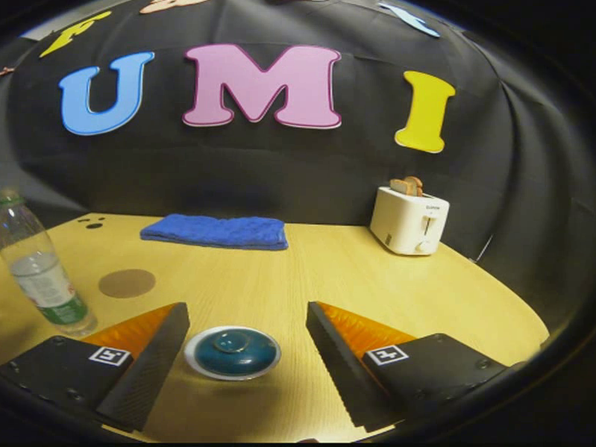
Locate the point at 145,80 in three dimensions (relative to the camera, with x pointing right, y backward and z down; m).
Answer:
(-0.389, -0.440, -0.452)

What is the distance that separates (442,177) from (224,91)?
28.37 inches

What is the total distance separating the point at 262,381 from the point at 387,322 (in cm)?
20.5

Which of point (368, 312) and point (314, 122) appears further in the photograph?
point (314, 122)

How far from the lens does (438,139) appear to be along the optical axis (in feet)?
2.018

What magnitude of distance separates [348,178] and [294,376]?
23.37 inches

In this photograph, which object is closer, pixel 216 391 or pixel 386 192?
pixel 216 391

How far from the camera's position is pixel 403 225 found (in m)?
0.551

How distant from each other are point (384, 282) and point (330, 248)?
7.15 inches

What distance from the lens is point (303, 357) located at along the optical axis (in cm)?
23.9

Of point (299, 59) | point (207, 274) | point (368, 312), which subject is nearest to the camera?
point (368, 312)

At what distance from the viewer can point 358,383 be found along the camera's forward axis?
0.226ft

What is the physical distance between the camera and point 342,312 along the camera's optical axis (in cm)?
13.6

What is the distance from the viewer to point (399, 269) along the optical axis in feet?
1.610

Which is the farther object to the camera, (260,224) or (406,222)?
(260,224)

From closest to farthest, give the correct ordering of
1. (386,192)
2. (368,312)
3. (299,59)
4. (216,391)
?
(216,391), (368,312), (299,59), (386,192)

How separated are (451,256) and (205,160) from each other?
29.65 inches

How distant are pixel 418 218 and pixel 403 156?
0.244 metres

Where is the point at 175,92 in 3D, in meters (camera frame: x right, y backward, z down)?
(-0.302, -0.482, -0.399)

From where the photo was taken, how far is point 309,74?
0.506 m

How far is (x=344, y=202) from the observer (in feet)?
2.368

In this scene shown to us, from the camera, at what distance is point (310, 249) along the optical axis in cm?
56.5

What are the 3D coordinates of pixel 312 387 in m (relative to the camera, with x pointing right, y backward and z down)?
(0.026, -0.192, 0.189)
